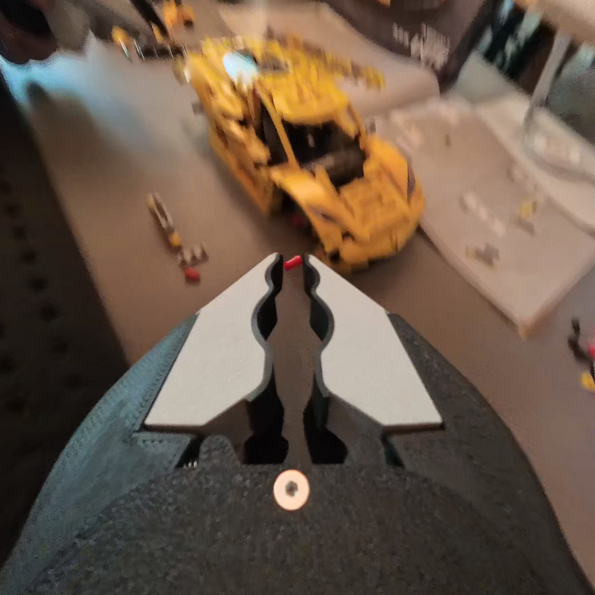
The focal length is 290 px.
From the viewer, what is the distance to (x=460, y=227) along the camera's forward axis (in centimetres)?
29.4

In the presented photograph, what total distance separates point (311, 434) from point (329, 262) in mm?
120

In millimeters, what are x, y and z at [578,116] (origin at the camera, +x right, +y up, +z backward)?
(1983, 1281, -2030)

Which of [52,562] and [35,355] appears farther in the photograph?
[35,355]

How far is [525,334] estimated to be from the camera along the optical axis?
0.253 meters

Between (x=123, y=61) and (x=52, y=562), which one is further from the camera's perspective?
(x=123, y=61)

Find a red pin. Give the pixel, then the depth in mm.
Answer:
(293,262), 194 mm

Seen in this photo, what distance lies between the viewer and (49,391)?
15.2cm

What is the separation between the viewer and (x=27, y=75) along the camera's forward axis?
27.5 centimetres

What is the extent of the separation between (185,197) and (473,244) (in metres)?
0.275

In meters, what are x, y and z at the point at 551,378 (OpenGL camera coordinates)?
(0.204, -0.065, -0.238)

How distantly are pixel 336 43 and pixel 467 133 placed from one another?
23.3cm

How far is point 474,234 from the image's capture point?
0.295 m

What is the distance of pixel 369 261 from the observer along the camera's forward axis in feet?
0.844

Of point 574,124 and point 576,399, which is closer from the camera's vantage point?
point 576,399

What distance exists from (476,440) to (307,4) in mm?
643

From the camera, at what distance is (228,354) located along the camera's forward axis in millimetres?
81

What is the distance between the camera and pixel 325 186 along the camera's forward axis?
0.224 meters
